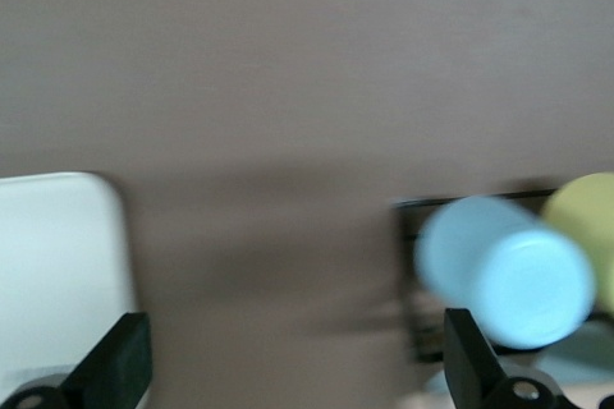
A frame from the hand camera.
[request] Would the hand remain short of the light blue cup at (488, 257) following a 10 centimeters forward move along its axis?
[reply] No.
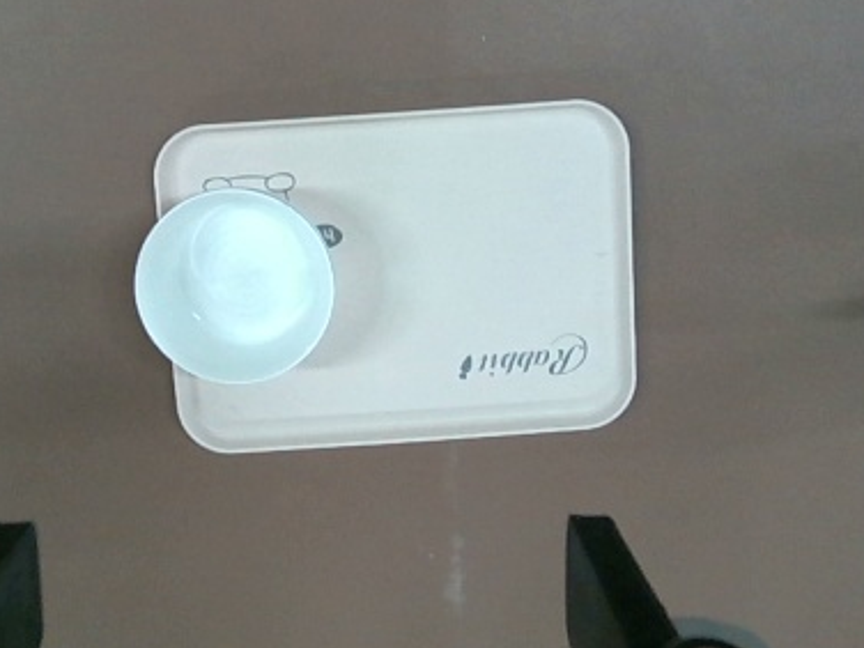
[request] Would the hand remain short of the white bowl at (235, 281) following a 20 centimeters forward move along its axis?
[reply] Yes.
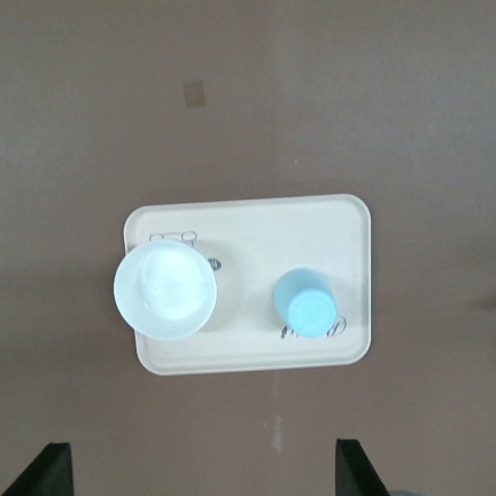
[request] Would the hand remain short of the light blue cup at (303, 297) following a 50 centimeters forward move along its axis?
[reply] No.
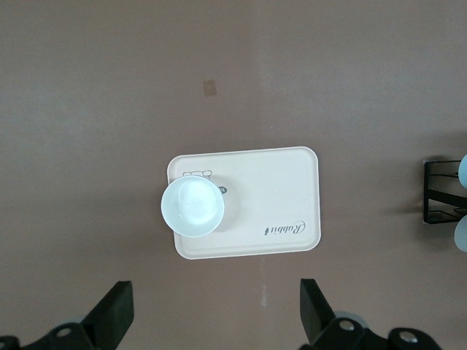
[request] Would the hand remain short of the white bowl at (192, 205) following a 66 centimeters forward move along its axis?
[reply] No.
